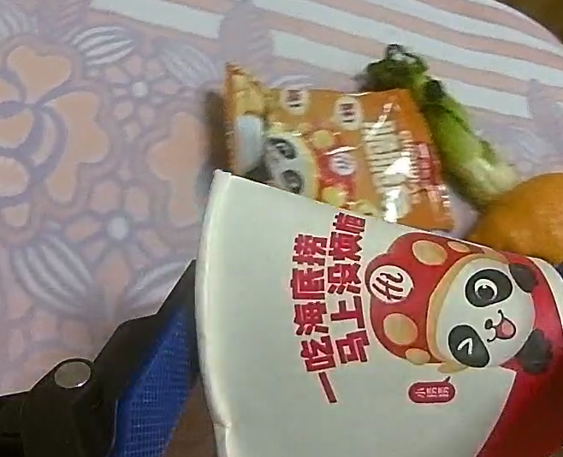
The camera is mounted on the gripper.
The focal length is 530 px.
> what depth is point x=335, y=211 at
0.110 m
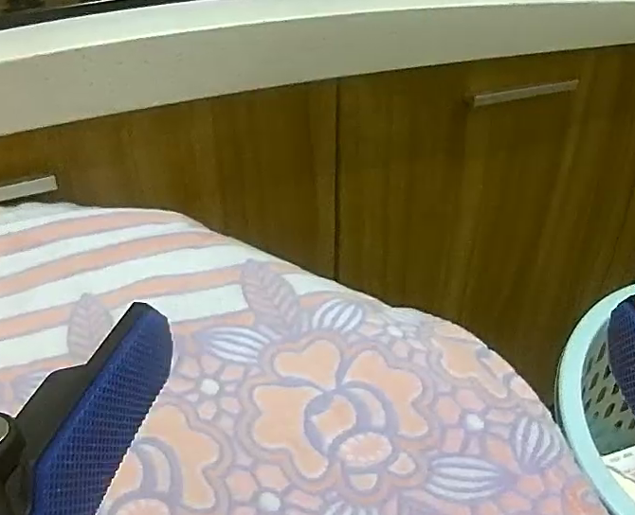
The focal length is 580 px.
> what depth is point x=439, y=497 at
0.221 m
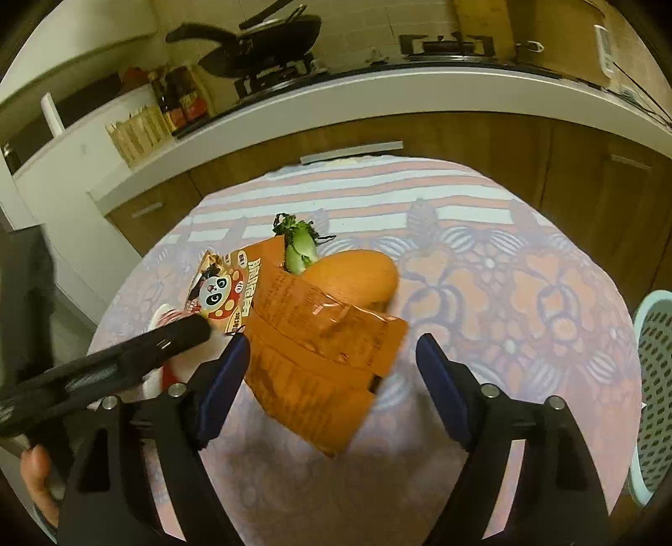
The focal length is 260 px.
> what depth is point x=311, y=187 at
0.288 m
